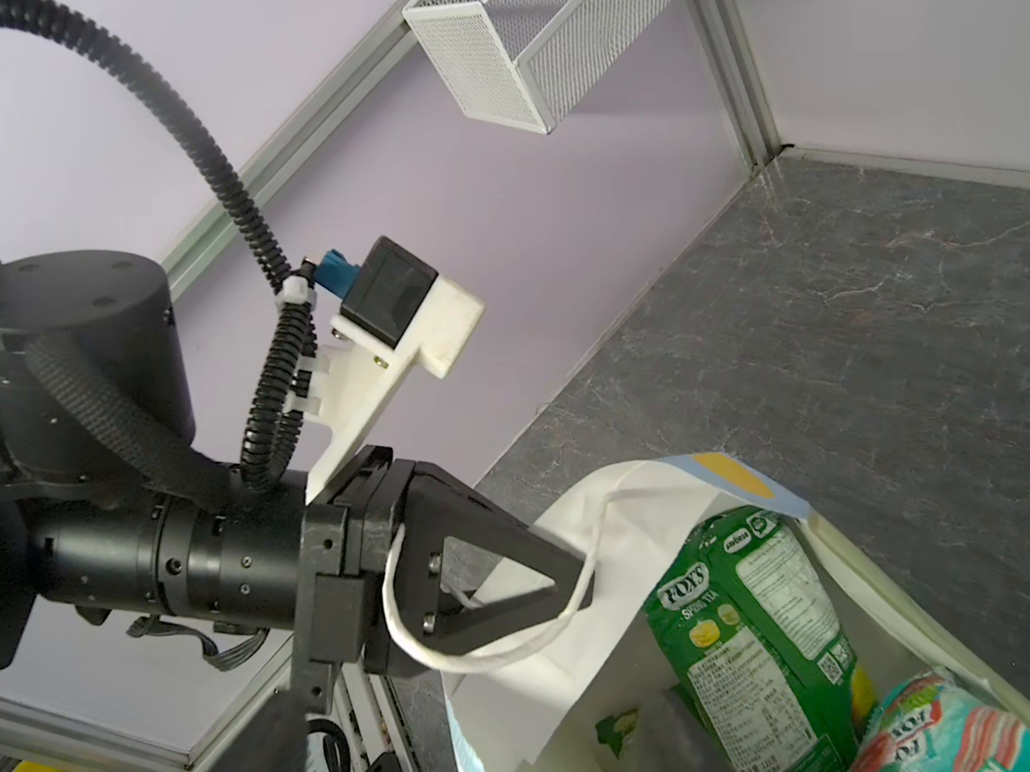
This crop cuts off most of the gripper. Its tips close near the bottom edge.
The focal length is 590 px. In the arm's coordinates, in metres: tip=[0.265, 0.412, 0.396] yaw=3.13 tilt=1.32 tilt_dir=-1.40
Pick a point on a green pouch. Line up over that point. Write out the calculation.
Green pouch: at (763, 608)
Going straight down, the gripper lands: below the image
Error right in the image ≈ 0.022 m
Error up in the image ≈ 0.099 m
Image right, in the arm's axes = (cos(yaw), sin(yaw)) = (cos(3.13), sin(3.13)) = (-1.000, 0.012)
Image up, in the arm's axes = (-sin(yaw), cos(yaw)) = (-0.012, -1.000)
Move = error right × image right + error up × image up = 0.022 × (-1.000, 0.012) + 0.099 × (-0.012, -1.000) = (-0.023, -0.099) m
Target = tip + move = (0.265, 0.412) + (-0.023, -0.099) = (0.242, 0.313) m
Distance to move = √((-0.023)² + (-0.099)²) = 0.102 m
Already lined up (within 0.02 m)? 0.102 ≥ 0.02, so no
